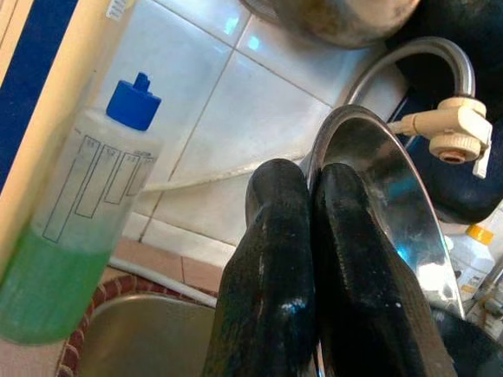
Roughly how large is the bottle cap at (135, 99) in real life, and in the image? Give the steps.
Physical size ≈ 3.8 cm
Edge pixels: (123, 124), (147, 76)
Size in pixels = √((147 − 123)² + (124 − 76)²) = 54 px
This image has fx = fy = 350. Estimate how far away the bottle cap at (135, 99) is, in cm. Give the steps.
Distance from the camera = focal length × physical size ÷ size in pixels = 350 × 3.8 ÷ 54 = 24.6 cm
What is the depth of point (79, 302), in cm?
25.9
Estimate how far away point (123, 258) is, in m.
0.398
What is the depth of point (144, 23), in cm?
37.3
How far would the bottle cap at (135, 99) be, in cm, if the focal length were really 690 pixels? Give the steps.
Distance from the camera = focal length × physical size ÷ size in pixels = 690 × 3.8 ÷ 54 = 48.6 cm
